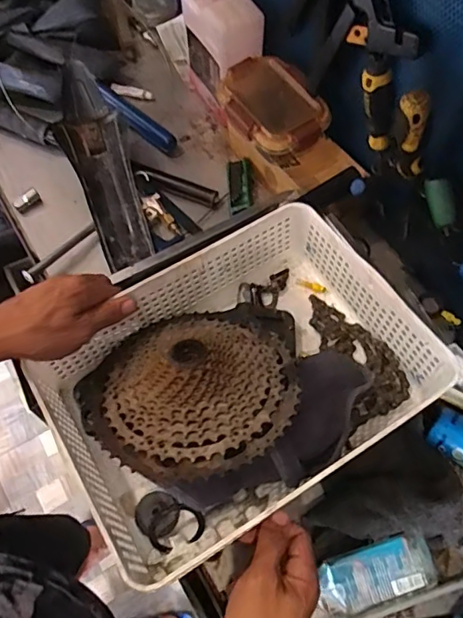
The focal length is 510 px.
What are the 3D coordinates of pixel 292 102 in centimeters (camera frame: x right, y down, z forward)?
(7.6, -25.8, 63.6)

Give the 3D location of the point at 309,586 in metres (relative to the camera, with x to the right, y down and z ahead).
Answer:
(0.064, 0.226, 0.418)

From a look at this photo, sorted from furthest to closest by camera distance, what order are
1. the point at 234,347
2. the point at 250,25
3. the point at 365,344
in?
the point at 250,25 → the point at 365,344 → the point at 234,347

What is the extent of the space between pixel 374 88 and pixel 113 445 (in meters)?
0.397

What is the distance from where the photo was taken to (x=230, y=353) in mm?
478

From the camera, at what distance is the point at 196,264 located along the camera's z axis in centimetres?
51.9

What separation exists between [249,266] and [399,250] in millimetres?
227

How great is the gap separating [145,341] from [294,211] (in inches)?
8.15

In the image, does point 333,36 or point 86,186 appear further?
point 86,186

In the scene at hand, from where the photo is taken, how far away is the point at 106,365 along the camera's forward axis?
20.22 inches

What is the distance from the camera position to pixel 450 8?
1.493 ft

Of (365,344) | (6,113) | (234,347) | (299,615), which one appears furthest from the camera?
(6,113)

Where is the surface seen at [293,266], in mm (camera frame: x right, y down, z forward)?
(73, -50, 595)

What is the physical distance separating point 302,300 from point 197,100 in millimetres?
423

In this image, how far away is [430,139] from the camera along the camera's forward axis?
0.526 metres

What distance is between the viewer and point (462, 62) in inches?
18.70

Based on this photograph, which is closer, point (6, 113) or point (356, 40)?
point (356, 40)

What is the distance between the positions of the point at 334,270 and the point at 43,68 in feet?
1.806

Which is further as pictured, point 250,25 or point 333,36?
point 250,25

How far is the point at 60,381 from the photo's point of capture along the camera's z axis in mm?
529

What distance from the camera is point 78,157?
721mm

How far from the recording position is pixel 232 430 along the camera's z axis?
1.420 feet

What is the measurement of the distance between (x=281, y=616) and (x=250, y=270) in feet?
1.114
